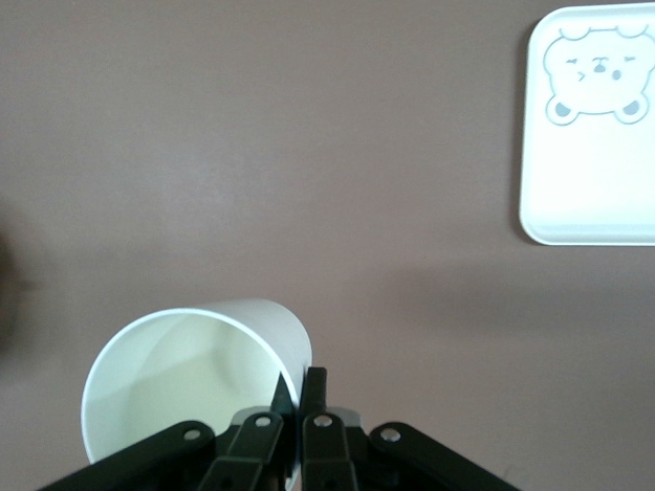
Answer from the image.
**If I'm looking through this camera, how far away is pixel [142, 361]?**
The estimated depth of pixel [142, 361] from the camera is 6.4 inches.

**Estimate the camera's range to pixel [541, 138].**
The image puts pixel [541, 138] at a depth of 15.6 inches.

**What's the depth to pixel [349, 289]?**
Pixel [349, 289] sits 17.3 inches from the camera.

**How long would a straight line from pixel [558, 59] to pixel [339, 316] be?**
The direct distance between pixel [558, 59] and pixel [339, 316] works out to 13.2 inches.

